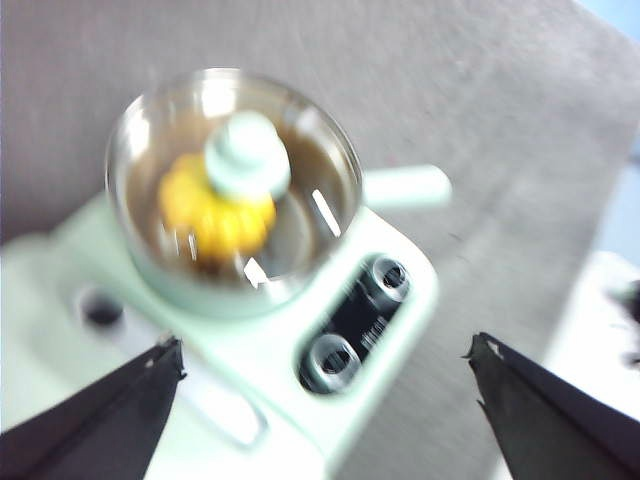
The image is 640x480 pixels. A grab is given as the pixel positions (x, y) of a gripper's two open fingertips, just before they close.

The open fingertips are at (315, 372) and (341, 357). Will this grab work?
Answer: No

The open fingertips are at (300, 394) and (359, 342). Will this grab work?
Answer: Yes

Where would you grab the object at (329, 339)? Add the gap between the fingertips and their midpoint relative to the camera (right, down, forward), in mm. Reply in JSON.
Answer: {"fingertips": [[296, 386], [358, 345]], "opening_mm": 56, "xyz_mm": [1, 92, 336]}

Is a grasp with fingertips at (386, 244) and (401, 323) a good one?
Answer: Yes

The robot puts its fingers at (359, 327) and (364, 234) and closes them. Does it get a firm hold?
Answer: No

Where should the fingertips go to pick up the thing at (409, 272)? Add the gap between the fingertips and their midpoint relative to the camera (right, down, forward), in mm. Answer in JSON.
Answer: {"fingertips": [[385, 249], [397, 317]], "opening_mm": 59, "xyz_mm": [53, 35, 376]}

